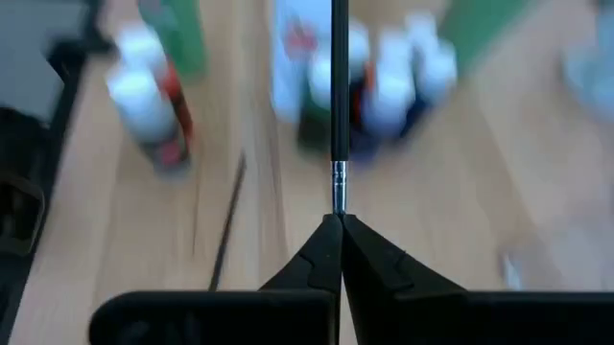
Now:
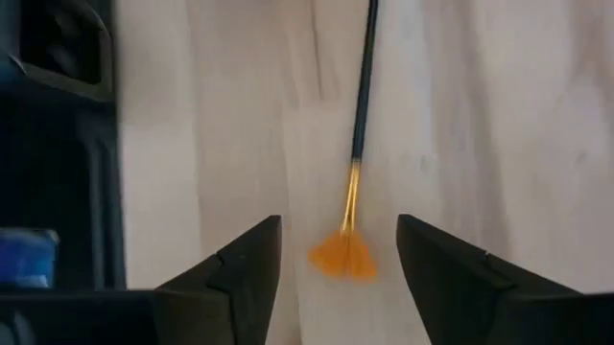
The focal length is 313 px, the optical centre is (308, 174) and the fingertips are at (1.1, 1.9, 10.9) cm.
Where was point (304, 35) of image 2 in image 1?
[187, 219]
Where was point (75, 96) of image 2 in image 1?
[4, 250]
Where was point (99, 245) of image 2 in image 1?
out of view
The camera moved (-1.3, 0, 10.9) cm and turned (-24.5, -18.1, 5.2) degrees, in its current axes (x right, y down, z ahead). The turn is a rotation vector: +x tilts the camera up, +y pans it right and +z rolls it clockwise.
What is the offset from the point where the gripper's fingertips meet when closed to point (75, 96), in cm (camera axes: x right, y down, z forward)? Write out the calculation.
Match in image 1: (4, 250)
Lens distortion: small
With the camera's turn undone = (4, 250) rotated by (24.5, 18.1, -5.2) degrees = (160, 129)
Parallax in x = 160 − 75 = 85 px
Pixels from centre = 160 − 308 = -148 px
Depth = (focal length × move right − pixels from centre × move ahead) / parallax = (313 × (-1.3) − (-148) × 10.9) / 85 = (-406.9 − (-1613.2)) / 85 = 1206.3 / 85 = 14.2 cm
Right of the camera = (x − centre x) × depth / focal length = (75 − 308) × 14.2 / 313 = -10.6 cm
Down from the camera = (y − centre y) × depth / focal length = (96 − 174) × 14.2 / 313 = -3.5 cm
From the fingertips = (right, down, depth) − fingertips = (-10.6, -3.5, 14.2) − (1.1, 1.9, 10.9) = (-11.7, -5.4, 3.3) cm
Would the fingertips close on that exact spot? no
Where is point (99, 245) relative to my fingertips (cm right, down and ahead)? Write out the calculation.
Match in image 1: out of view, so can't triangulate
Depth by eye ≈ 15.8 cm
Right of the camera ≈ -10.7 cm
Down from the camera ≈ 3.6 cm
From the fingertips = (right, down, depth) − fingertips = (-10.7, 3.6, 15.8) − (1.1, 1.9, 10.9) = (-11.8, 1.7, 4.9) cm
Would the fingertips close on that exact spot? no
